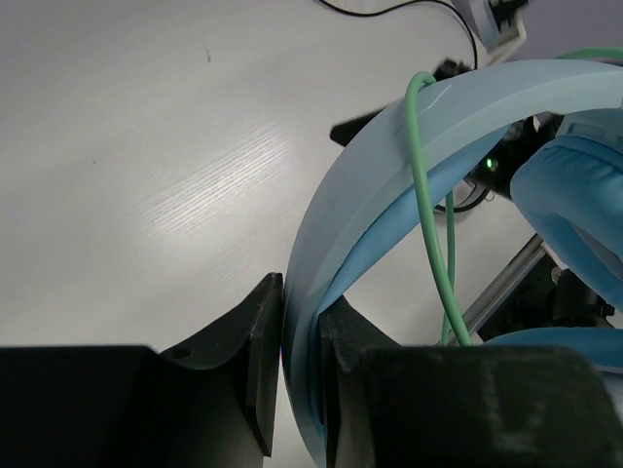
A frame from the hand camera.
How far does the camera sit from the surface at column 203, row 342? 8.1 cm.
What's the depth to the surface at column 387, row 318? 52.2 cm.
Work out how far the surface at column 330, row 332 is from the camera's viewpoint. 8.8 cm.
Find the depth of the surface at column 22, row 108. 43.0 cm.
